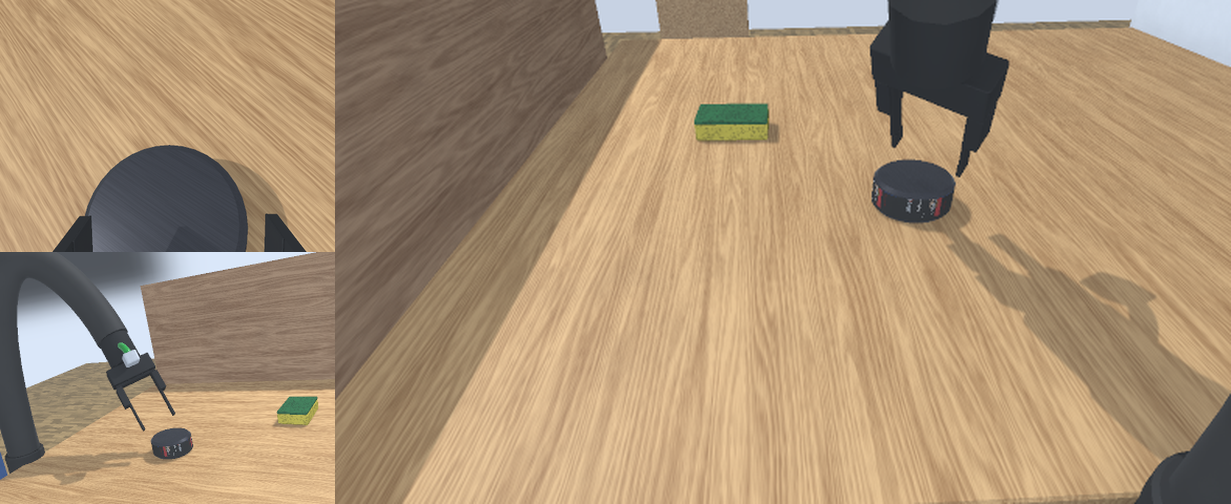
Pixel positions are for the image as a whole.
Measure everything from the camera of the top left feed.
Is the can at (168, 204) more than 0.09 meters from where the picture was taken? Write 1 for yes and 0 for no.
1

